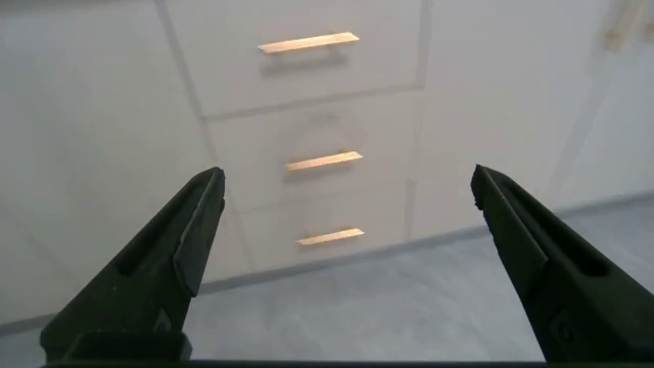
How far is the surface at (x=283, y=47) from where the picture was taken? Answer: 495 mm.
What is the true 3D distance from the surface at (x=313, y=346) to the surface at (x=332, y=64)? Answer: 592 mm.
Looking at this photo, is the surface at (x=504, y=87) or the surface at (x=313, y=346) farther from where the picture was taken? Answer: The surface at (x=313, y=346).
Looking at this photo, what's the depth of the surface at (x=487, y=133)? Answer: 700 mm.
